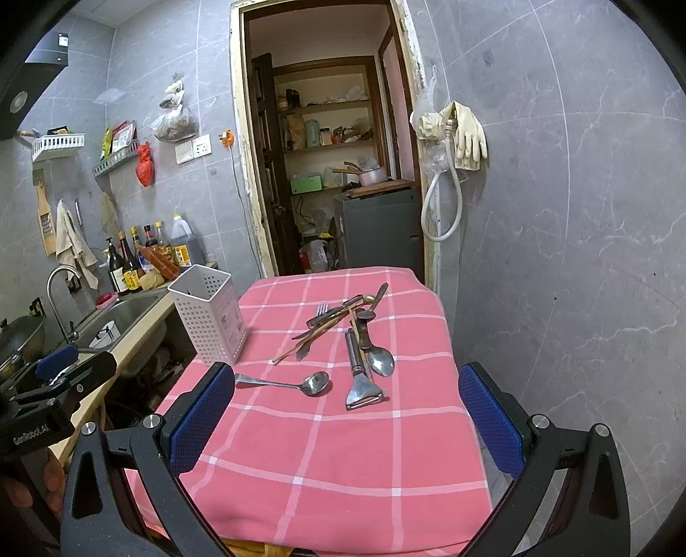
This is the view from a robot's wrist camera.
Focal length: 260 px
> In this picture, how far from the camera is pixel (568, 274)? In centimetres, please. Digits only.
45.1
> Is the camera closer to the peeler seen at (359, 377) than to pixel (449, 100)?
Yes.
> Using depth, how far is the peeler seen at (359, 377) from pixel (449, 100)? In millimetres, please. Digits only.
1071
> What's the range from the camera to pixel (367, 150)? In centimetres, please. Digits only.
212.1
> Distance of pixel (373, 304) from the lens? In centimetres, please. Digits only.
56.6
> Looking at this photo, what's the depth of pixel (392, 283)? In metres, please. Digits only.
0.631
